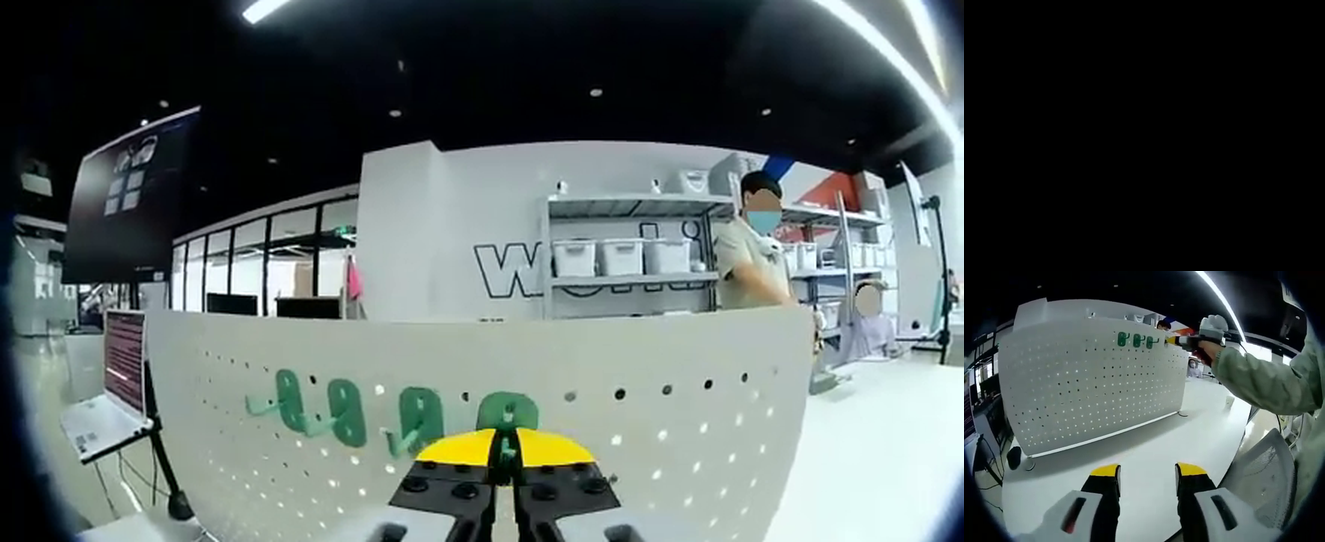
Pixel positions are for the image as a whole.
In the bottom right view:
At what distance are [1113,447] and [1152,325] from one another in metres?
2.841

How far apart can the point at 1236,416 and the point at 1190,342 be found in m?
0.619

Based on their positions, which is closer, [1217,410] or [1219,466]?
[1219,466]

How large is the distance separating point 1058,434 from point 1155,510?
32.0 centimetres

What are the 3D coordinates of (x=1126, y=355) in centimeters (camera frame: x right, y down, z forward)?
(-6.0, -15.9, 32.3)

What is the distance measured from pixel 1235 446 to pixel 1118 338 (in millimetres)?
554

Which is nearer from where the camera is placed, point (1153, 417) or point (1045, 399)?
point (1045, 399)

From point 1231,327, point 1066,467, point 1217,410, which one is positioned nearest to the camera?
point 1066,467

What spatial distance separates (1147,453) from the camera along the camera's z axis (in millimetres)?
335

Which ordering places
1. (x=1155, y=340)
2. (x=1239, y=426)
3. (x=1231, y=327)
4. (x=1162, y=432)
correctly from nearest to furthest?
1. (x=1155, y=340)
2. (x=1162, y=432)
3. (x=1239, y=426)
4. (x=1231, y=327)

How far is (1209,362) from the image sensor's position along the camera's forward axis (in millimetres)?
275

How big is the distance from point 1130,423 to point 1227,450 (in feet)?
1.242

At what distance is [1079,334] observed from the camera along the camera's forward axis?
0.716ft

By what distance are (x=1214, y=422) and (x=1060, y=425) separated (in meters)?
0.638

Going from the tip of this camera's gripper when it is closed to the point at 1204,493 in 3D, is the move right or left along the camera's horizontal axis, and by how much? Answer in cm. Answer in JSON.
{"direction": "right", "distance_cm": 4.1}

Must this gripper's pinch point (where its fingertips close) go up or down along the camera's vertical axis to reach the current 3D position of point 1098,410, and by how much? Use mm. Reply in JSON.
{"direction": "up", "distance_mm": 47}

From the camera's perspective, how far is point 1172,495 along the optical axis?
21.1 centimetres

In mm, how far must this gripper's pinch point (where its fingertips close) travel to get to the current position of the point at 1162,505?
169

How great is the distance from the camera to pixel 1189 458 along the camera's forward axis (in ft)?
1.052

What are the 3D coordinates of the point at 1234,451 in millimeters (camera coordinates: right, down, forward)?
(329, 157, 334)

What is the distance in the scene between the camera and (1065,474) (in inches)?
8.71

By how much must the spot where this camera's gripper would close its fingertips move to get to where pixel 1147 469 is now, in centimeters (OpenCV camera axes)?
(0.6, 10.5, 16.0)

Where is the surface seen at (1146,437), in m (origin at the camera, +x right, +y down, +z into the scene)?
(0.000, 0.099, 0.406)

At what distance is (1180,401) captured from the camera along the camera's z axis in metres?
0.593

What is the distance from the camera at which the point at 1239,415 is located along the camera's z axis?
24.80 inches

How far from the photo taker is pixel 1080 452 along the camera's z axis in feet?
0.993

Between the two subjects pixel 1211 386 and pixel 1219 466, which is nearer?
pixel 1219 466
